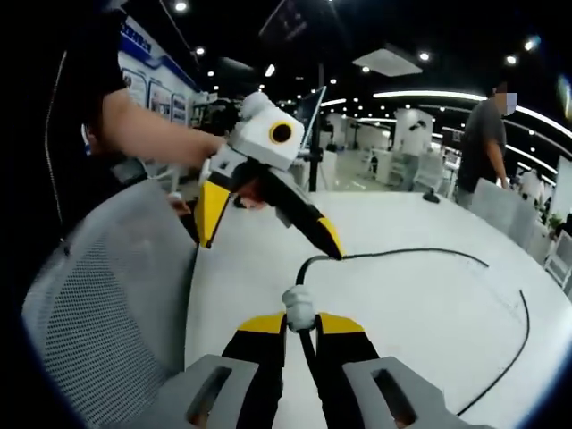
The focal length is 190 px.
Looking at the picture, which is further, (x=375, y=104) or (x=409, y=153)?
(x=375, y=104)

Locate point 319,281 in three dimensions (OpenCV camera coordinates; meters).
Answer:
(0.042, 0.095, 0.291)

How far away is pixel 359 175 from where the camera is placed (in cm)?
444.0

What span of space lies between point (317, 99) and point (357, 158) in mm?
4926

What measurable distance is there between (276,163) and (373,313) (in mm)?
240

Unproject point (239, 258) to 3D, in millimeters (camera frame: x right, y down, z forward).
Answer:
(-97, 67, 329)

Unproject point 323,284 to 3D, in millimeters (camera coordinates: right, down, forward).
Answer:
(48, 99, 284)

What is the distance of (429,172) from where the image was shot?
2.324 metres

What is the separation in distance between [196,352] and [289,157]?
25.8 cm

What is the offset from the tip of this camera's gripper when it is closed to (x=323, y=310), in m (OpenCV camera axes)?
(0.038, 0.060, 0.112)

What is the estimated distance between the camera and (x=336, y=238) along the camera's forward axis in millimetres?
210

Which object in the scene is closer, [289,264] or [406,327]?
[406,327]

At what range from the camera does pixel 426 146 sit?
2.761 m

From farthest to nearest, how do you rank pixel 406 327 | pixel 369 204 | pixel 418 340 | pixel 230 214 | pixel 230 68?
pixel 230 68 → pixel 369 204 → pixel 230 214 → pixel 406 327 → pixel 418 340

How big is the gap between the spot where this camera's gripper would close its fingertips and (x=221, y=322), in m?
0.144

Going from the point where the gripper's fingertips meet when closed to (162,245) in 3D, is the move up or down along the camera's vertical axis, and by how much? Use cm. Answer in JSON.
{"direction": "up", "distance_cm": 2.4}

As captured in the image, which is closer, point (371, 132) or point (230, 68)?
point (230, 68)

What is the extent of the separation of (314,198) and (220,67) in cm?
138.8

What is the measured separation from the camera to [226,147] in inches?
7.47

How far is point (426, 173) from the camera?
2.369 m

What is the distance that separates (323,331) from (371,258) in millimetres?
298

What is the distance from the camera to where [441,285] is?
0.873ft

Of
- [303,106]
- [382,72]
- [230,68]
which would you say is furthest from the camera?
[382,72]

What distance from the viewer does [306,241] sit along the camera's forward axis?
394 mm

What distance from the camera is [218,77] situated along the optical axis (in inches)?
42.67

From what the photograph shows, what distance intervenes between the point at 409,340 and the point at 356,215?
0.389 meters

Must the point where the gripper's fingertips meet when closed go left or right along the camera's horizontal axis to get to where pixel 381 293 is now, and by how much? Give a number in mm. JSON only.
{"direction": "right", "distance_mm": 136}
